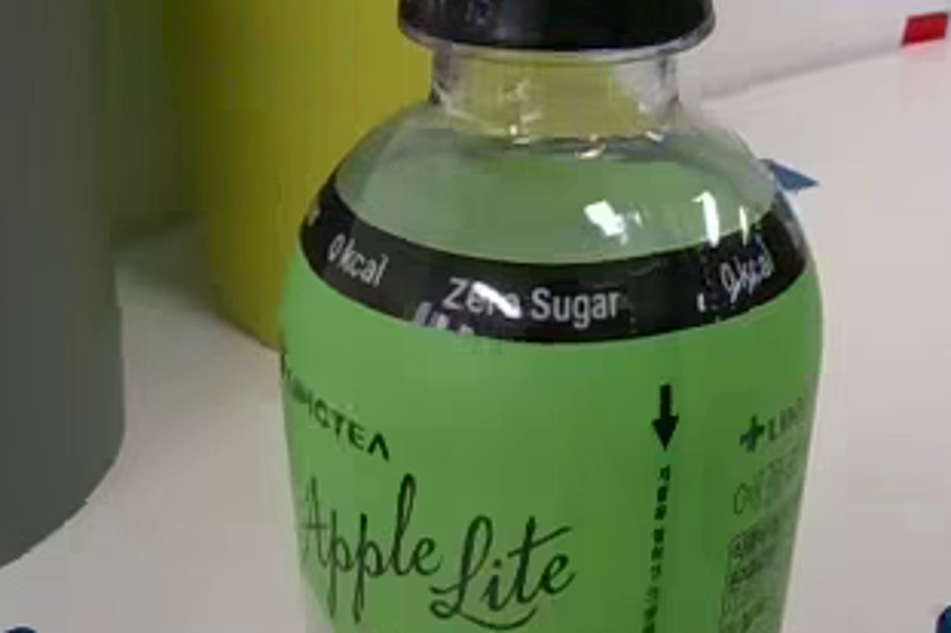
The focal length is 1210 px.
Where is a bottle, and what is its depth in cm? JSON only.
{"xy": [551, 610], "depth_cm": 12.3}
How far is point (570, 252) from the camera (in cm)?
11.4
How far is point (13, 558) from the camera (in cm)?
32.9
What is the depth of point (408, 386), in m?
0.117
